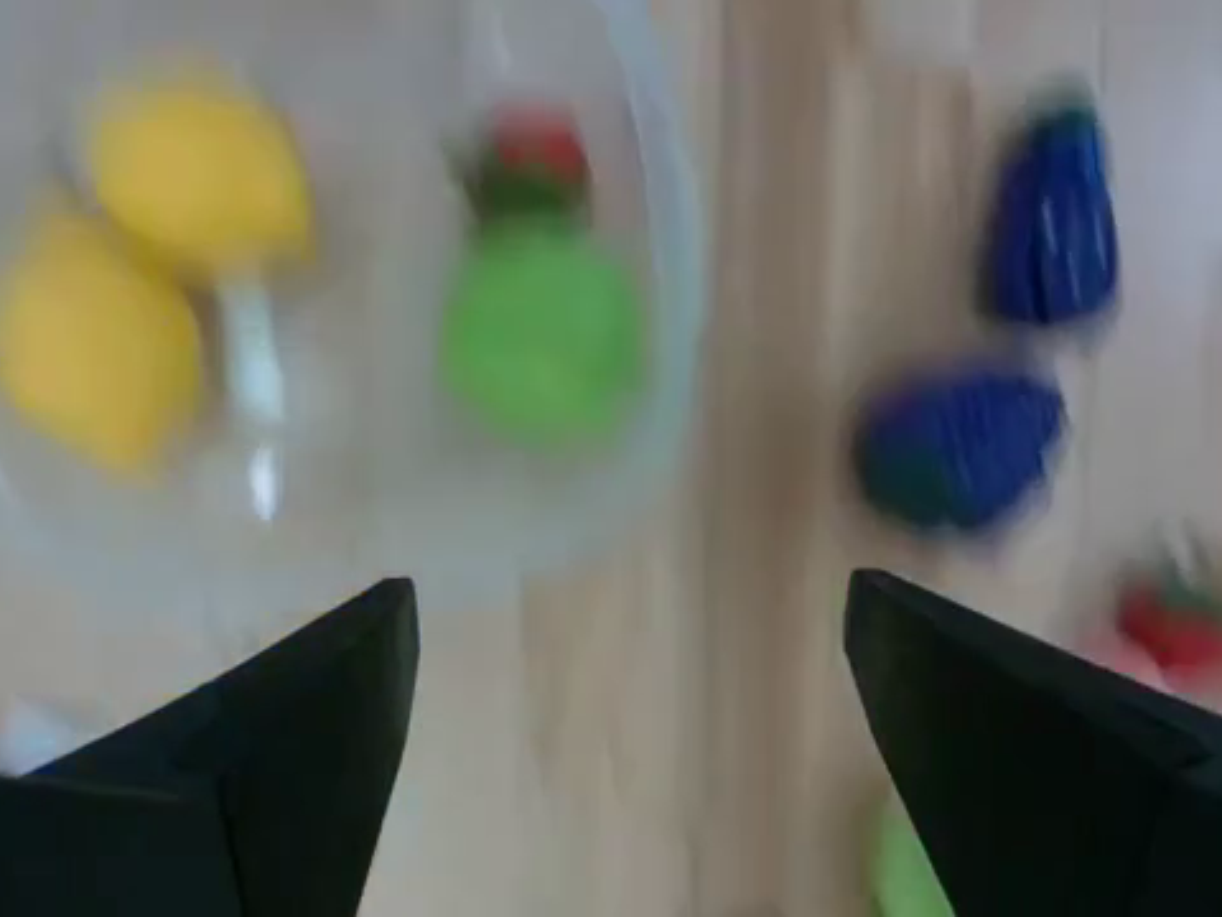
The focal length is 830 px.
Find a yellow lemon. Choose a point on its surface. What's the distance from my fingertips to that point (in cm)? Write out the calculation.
Where the fingertips would meet: pixel (628, 611), depth ≈ 11.0 cm
Yellow lemon: pixel (95, 329), depth ≈ 17.4 cm
Forward = object depth - fingertip depth = 17.4 - 11.0 = 6.4 cm
Right of the fingertips ≈ -10.7 cm
Down from the fingertips ≈ -4.8 cm
Distance = √(forward² + right² + down²) = √(6.4² + (-10.7)² + (-4.8)²) = 13.4 cm
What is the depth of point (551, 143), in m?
0.195
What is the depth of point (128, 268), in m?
0.180
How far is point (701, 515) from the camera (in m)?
0.241
